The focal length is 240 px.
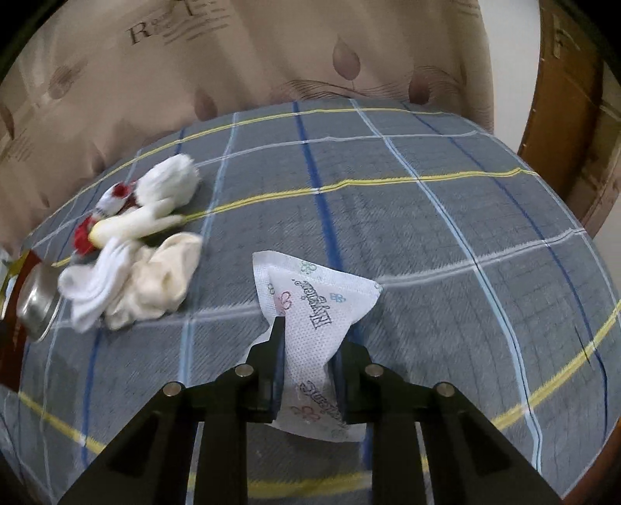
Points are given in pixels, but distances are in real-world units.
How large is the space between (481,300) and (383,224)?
0.10 metres

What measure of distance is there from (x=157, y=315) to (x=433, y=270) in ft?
0.64

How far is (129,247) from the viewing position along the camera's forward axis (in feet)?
0.48

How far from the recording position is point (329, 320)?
0.10 m

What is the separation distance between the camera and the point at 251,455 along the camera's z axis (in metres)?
0.09

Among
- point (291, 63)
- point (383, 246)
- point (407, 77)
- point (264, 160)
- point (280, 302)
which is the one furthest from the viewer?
point (407, 77)

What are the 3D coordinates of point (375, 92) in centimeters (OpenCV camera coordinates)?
(12.9, -33.4, 36.6)

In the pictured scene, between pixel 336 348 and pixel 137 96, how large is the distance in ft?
1.68

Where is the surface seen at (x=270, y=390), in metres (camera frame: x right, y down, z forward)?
(-0.013, 0.042, 0.070)

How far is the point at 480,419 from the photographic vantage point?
0.05m

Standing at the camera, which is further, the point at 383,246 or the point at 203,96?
the point at 203,96

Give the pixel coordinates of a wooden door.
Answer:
(571, 97)

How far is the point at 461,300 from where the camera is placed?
0.13 m

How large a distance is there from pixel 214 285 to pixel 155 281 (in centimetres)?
4.4

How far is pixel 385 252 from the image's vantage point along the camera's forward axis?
0.16 metres

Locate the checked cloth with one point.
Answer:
(446, 241)

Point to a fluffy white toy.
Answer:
[167, 183]

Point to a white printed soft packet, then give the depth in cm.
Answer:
(318, 303), 10.7 cm

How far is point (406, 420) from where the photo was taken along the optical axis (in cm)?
5.3

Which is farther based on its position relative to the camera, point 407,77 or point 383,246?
point 407,77

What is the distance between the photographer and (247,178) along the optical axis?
0.788 feet
